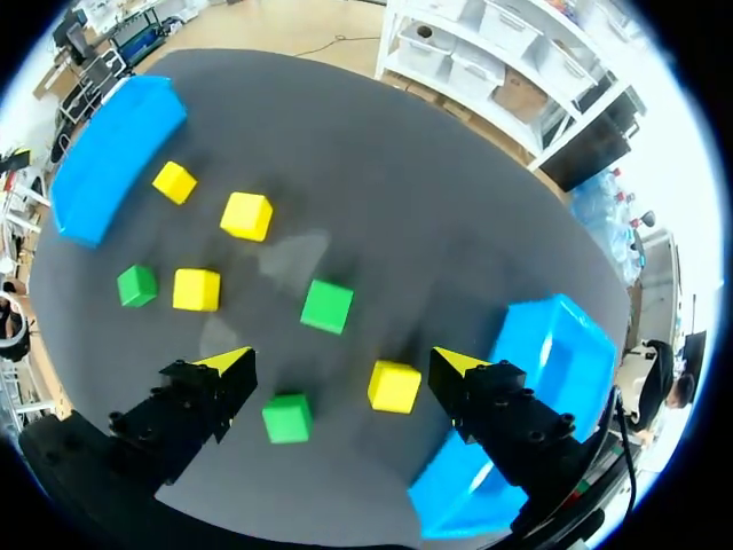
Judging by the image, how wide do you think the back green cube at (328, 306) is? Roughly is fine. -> 3 centimeters
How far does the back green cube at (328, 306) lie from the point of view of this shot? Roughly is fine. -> 16 centimeters
